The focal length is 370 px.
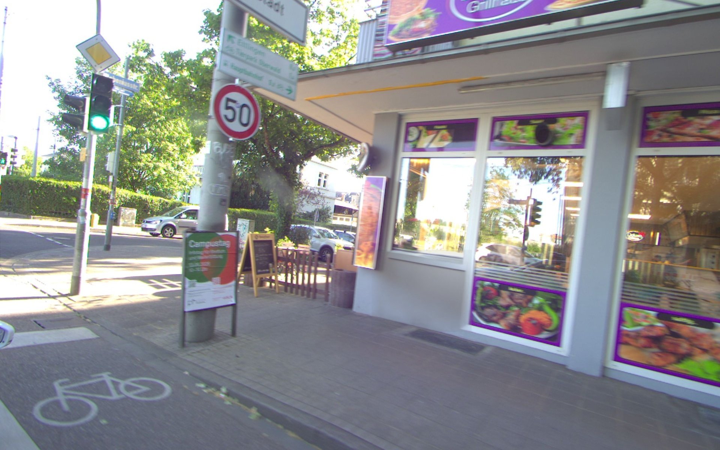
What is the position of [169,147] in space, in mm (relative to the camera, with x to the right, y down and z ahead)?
(-12013, -5266, 23163)

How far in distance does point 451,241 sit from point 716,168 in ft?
15.8

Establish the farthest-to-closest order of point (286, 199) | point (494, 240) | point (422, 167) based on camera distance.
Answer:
point (286, 199) → point (494, 240) → point (422, 167)

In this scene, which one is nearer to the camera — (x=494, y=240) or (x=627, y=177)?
(x=627, y=177)

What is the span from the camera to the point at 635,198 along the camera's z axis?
13.8ft

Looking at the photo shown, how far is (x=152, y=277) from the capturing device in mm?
7763

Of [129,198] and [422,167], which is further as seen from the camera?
[129,198]

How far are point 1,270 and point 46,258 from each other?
2.11 m

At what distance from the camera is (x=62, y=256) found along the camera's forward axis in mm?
9089

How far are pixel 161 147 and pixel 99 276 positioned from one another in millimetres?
23820

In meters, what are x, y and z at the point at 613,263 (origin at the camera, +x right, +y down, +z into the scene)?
(2.86, 0.31, 4.21)

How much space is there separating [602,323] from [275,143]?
39.0ft

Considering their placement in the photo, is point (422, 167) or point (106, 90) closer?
point (106, 90)

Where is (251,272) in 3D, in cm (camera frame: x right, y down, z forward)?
(-214, 71, 717)

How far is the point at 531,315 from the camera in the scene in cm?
476

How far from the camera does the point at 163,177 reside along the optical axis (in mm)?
23335

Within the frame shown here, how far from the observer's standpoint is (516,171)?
327 inches

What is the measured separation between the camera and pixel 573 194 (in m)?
10.6

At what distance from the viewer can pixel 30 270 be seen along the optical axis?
715 cm

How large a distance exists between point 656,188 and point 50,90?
1194 inches

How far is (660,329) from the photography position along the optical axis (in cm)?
405

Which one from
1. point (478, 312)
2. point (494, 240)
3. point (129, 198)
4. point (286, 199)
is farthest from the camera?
point (129, 198)

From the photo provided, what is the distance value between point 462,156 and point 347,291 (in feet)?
9.31
